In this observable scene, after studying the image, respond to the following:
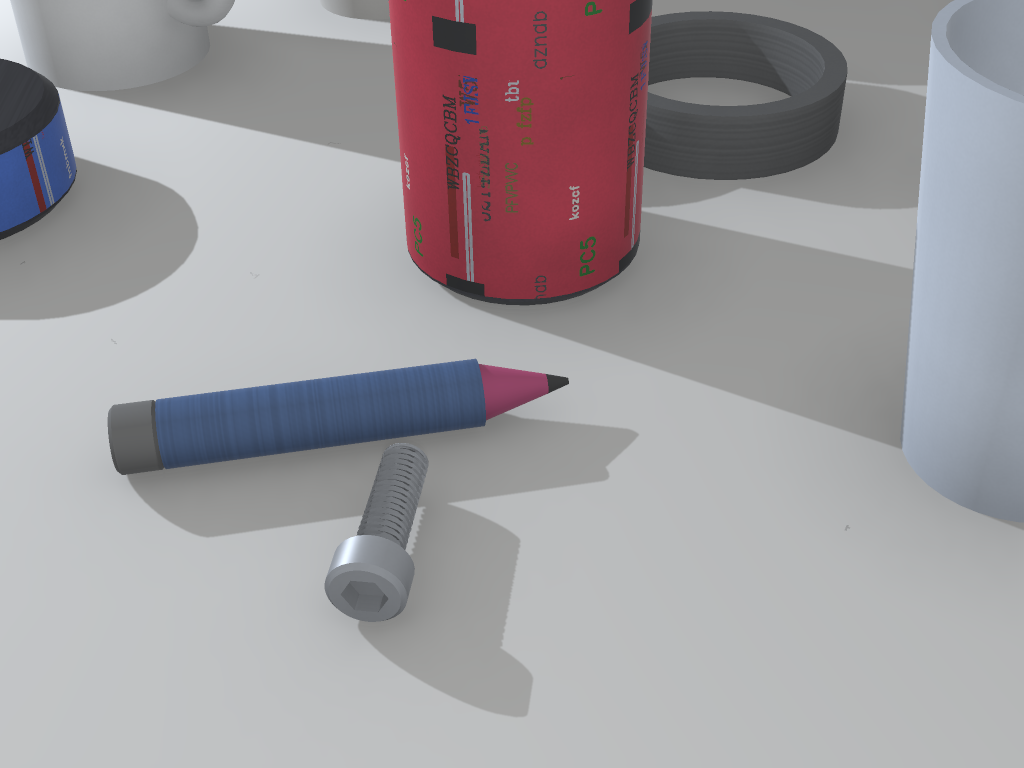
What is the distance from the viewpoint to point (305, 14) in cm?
57.2

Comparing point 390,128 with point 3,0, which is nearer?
point 390,128

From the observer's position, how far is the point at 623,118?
1.187 feet

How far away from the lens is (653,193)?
0.442m

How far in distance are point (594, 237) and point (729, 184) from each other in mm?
89

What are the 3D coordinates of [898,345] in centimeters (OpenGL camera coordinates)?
(11.1, 1.1, -37.0)

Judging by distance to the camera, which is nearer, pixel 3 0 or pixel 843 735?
pixel 843 735

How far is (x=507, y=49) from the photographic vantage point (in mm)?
336

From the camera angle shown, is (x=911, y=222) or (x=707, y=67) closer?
(x=911, y=222)

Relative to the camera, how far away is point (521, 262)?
0.375 metres

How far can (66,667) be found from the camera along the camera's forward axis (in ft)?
0.923

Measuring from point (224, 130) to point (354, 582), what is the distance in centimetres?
25.0

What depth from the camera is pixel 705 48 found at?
0.507m

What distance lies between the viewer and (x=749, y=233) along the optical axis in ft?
1.378

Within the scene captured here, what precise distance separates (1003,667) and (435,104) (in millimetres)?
201

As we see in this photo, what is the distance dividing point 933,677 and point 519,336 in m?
0.154

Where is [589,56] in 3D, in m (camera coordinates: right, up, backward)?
(0.020, 0.086, -0.342)
